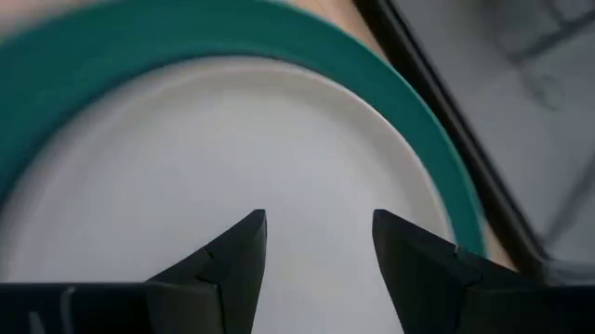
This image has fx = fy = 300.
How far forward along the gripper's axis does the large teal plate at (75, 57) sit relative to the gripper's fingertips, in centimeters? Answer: 4.1
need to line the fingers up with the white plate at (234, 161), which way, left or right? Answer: left
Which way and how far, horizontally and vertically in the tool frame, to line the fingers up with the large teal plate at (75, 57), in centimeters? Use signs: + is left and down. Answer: 10.5, -5.5
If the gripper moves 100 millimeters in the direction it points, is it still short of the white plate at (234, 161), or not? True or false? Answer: false
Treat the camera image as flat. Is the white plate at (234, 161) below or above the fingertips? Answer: above
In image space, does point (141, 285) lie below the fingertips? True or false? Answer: true
